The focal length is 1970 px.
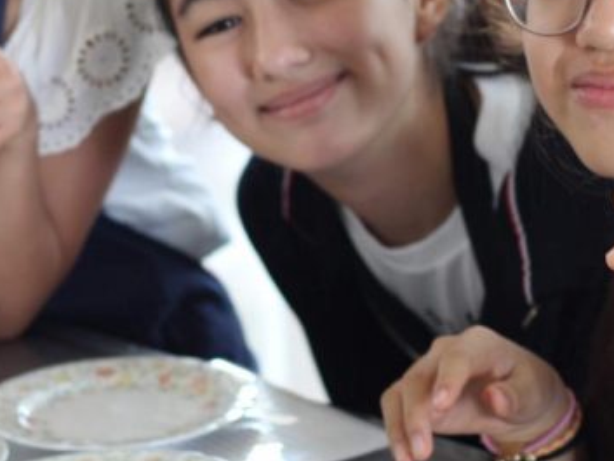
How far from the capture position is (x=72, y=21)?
2.03 m

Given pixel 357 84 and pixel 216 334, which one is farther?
pixel 216 334

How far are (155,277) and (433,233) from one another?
0.40 metres

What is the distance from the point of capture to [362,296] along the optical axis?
195 centimetres

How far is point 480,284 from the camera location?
6.10 feet

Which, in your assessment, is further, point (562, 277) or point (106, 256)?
point (106, 256)

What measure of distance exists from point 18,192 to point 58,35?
17 cm

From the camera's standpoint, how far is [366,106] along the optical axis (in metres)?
1.81

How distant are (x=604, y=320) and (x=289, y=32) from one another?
0.39 m

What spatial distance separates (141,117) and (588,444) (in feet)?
2.57

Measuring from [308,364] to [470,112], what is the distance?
71.6 inches

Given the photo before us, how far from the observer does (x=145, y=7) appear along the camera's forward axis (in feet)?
6.72

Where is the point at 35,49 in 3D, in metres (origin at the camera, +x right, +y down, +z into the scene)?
(-0.28, -0.18, 2.02)

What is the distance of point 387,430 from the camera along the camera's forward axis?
1.56 metres

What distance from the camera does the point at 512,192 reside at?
1.80m

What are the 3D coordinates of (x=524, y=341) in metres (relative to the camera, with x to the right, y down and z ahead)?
(0.20, 0.10, 1.80)

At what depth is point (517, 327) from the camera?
1796 millimetres

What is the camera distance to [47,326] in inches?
79.5

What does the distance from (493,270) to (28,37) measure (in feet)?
1.80

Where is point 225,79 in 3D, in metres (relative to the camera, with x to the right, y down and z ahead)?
(-0.07, -0.14, 1.80)

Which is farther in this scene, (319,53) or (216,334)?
(216,334)
